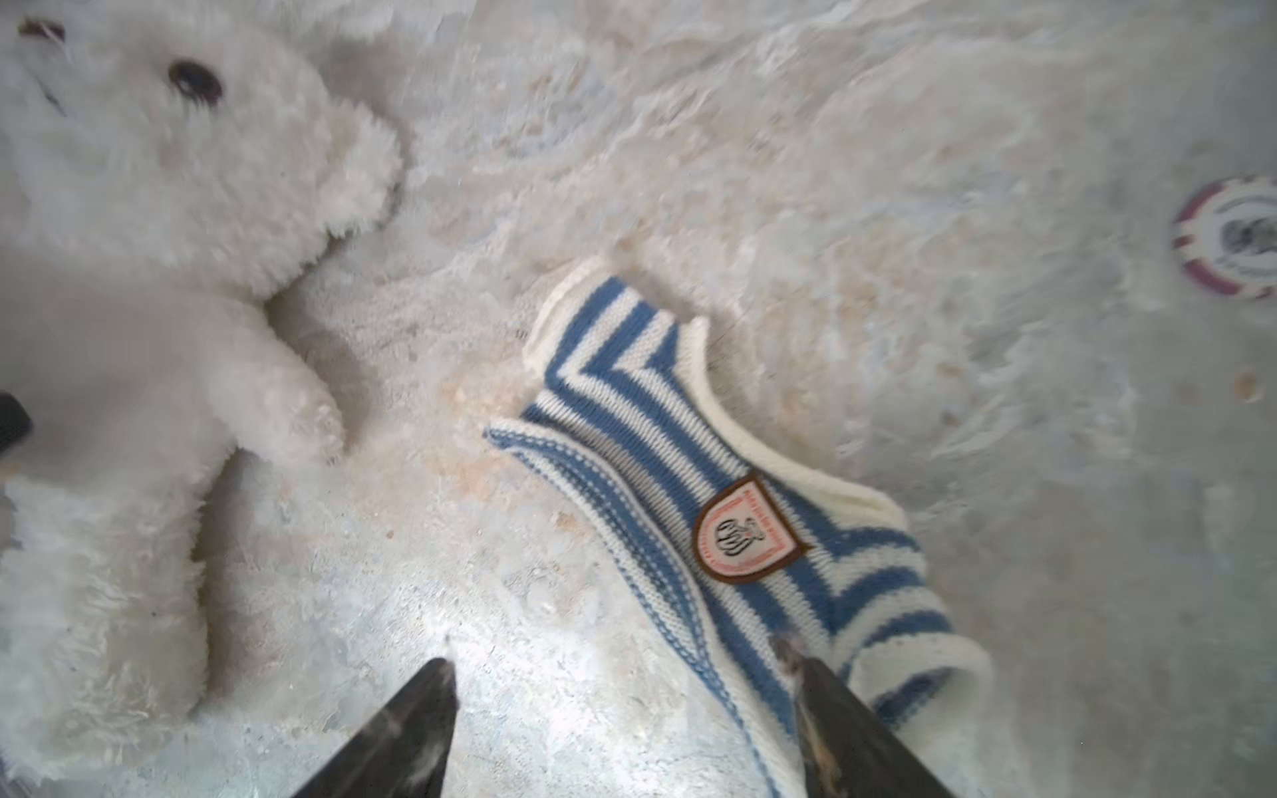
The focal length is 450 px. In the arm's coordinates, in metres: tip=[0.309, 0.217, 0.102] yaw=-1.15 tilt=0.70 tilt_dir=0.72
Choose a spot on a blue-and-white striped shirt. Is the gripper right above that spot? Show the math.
Blue-and-white striped shirt: at (664, 443)
Going straight down, the gripper lands at: (662, 614)
Offset right in the image ≈ 0.003 m
Offset up in the image ≈ 0.060 m
Image right, in the arm's axes = (cos(yaw), sin(yaw)) = (cos(-1.15), sin(-1.15)) = (0.408, -0.913)
Image up, in the arm's axes = (-sin(yaw), cos(yaw)) = (0.913, 0.408)
Move = offset right * image right + offset up * image up = 0.003 * (0.408, -0.913) + 0.060 * (0.913, 0.408) = (0.056, 0.022) m
New position = tip + move = (0.309, 0.217) + (0.056, 0.022) = (0.365, 0.239) m
Distance to move = sqrt(0.056^2 + 0.022^2) = 0.060 m
Lined up (within 0.02 m)? 0.060 >= 0.02, so no
